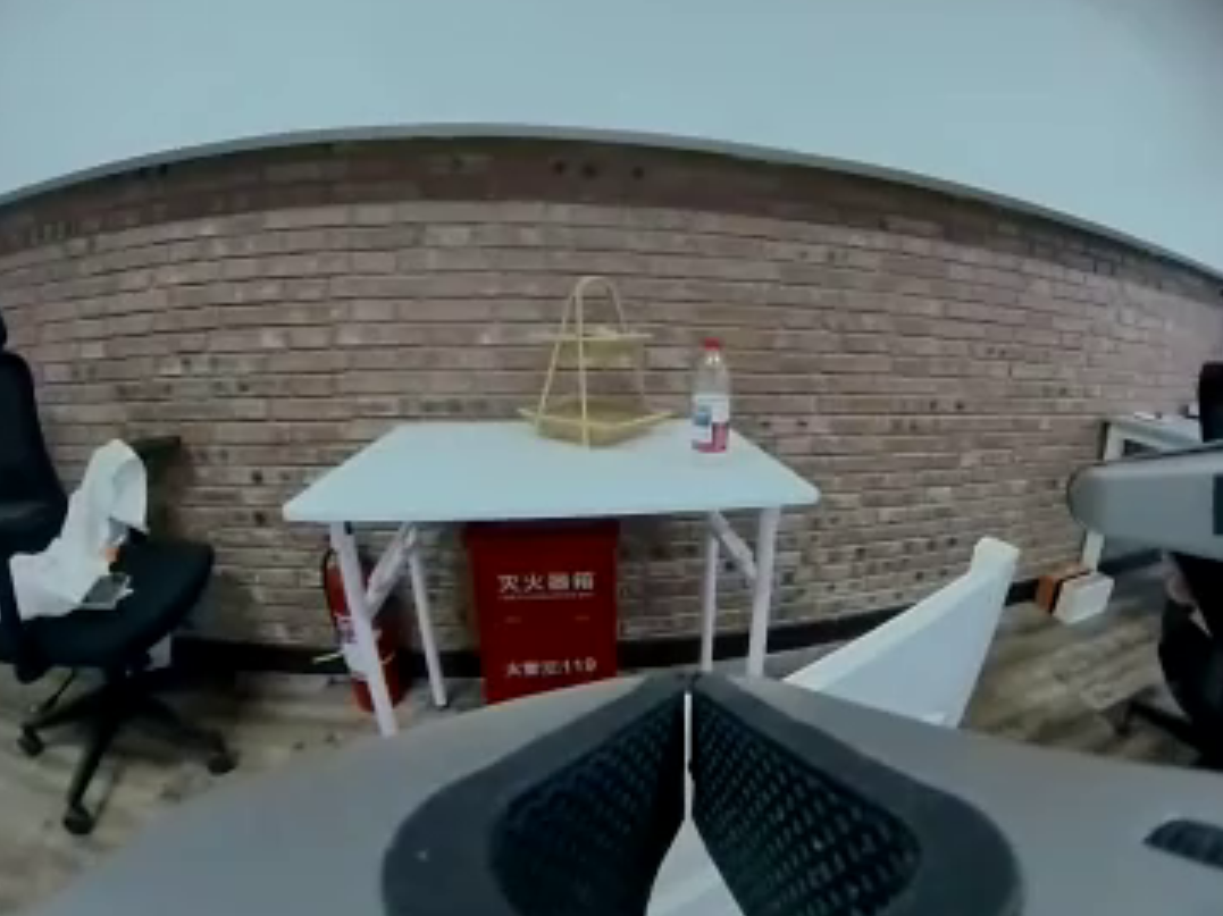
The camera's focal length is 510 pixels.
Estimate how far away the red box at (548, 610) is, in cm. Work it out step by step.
Real span ≈ 34.0 cm
Endpoints: (474, 613), (617, 608)
Span in the image = √((617 − 474)² + (613 − 608)²) = 143 px
Distance = focal length × real span / span in the image = 510 × 34.0 / 143 = 121.3 cm
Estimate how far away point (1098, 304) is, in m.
1.536
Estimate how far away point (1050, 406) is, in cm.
157.0
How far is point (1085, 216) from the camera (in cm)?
131.7
